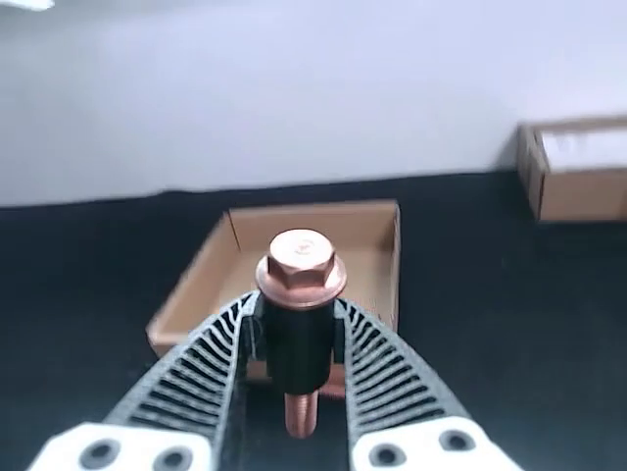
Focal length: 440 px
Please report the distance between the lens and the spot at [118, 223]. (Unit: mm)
584 mm

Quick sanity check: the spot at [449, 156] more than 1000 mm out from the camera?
No

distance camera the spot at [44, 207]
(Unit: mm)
644 mm

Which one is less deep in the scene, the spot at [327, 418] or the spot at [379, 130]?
The spot at [327, 418]

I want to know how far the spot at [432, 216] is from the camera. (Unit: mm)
443 mm

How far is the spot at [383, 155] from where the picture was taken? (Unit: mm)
492 mm

